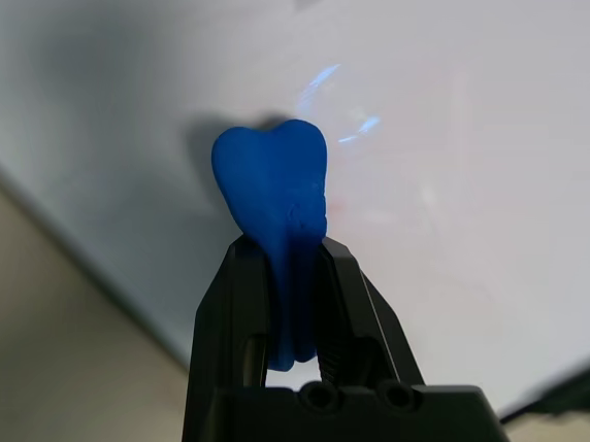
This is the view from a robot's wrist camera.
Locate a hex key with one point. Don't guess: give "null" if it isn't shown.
null

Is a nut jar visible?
No.

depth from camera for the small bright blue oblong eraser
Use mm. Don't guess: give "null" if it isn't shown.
117 millimeters.

